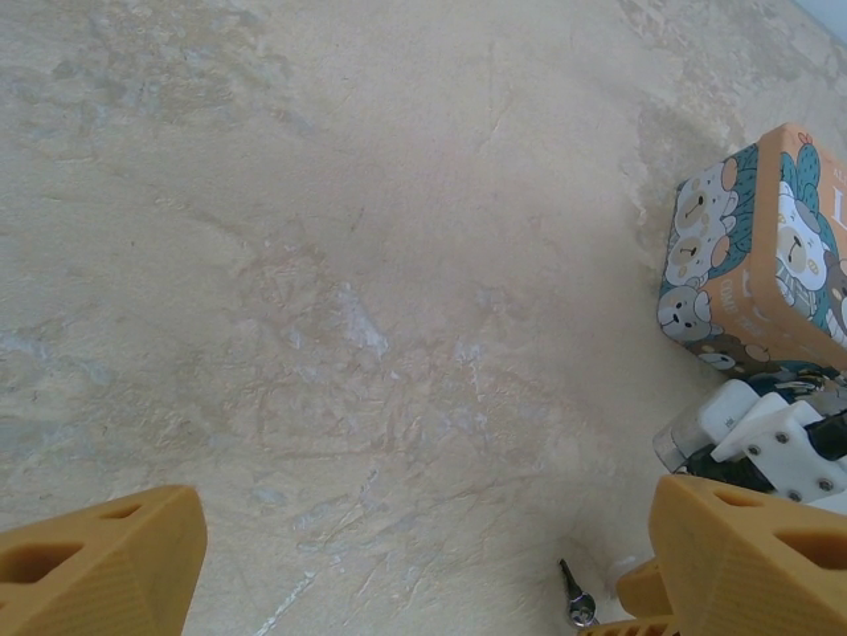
Tell me whether the jaws would still fall short of the key at column 577, row 594 once pushed 2 inches along their axis.
=> yes
If the end effector should aim straight at the key at column 577, row 594, what in-plane move is needed, in inches? No need to be exact. Say it as you would aloud.
=> right: three inches, down: six inches
